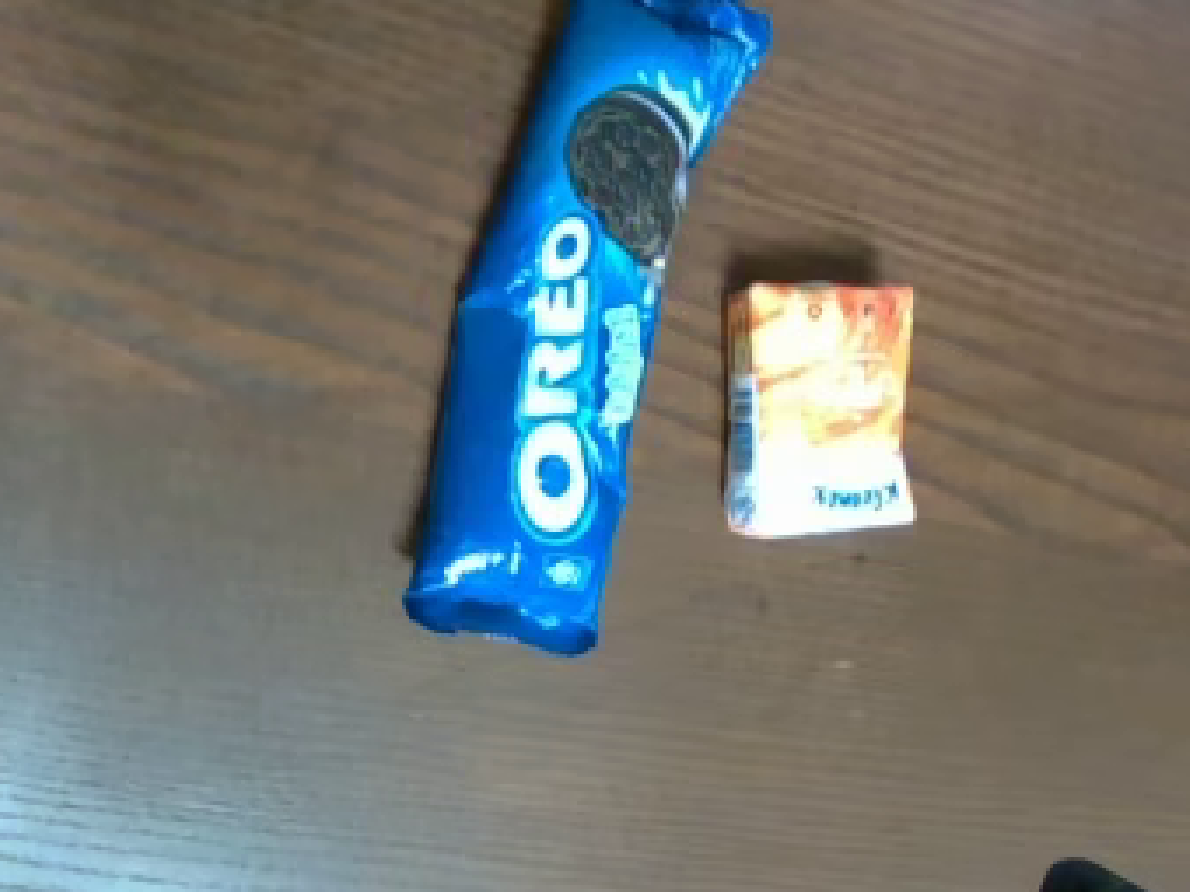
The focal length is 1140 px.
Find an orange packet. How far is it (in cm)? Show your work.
Position in the image: (820, 337)
Edges: (820, 285), (820, 533)
Size in the image = 533 − 285 = 248 px
Real size ≈ 7.3 cm
Depth = focal length × real size / size in the image = 1140 × 7.3 / 248 = 33.6 cm
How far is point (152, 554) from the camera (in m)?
0.31
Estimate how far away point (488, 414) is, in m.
0.31
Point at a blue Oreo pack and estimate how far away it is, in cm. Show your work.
Position in the image: (656, 61)
Edges: (477, 269), (655, 321)
Size in the image = √((655 − 477)² + (321 − 269)²) = 185 px
Real size ≈ 5.1 cm
Depth = focal length × real size / size in the image = 1140 × 5.1 / 185 = 31.4 cm
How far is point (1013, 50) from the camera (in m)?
0.37
